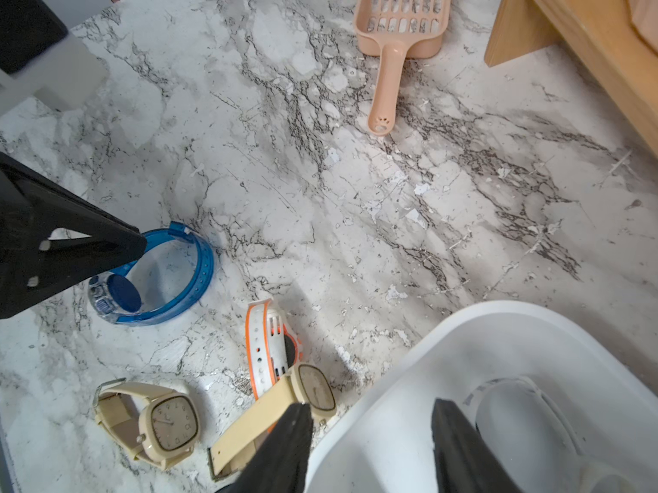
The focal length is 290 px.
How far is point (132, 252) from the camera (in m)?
0.188
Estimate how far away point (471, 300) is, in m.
0.203
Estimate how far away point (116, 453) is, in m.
0.194
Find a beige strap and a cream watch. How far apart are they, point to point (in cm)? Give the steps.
Beige strap: at (236, 447), depth ≈ 16.0 cm
Cream watch: at (158, 436), depth ≈ 16.7 cm
Difference across the image ≈ 4.9 cm
Depth difference = 16.7 - 16.0 = 0.7 cm
Straight-line distance = √(difference across the image² + depth difference²) = √(4.9² + 0.7²) = 4.9 cm
